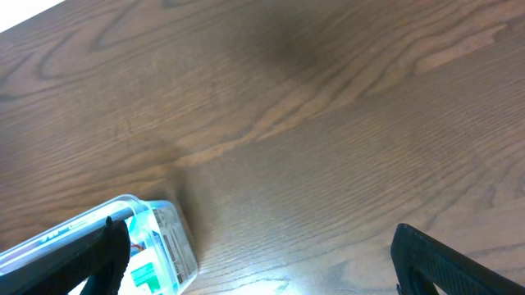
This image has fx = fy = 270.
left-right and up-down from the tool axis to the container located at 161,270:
Left: 4.3 inches, down: 6.9 inches.
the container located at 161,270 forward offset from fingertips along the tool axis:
5.4 inches.
